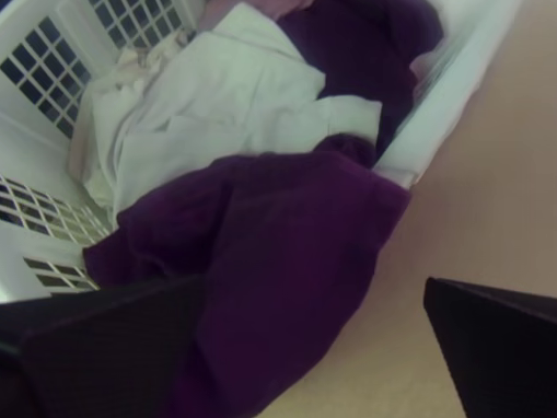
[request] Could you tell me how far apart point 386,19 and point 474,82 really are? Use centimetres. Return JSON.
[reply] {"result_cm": 21.6}
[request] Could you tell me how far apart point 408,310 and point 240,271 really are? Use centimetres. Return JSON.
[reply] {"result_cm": 9.8}
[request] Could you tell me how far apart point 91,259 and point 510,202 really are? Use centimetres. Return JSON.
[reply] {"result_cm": 33.7}
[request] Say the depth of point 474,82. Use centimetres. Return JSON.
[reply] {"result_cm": 21.4}
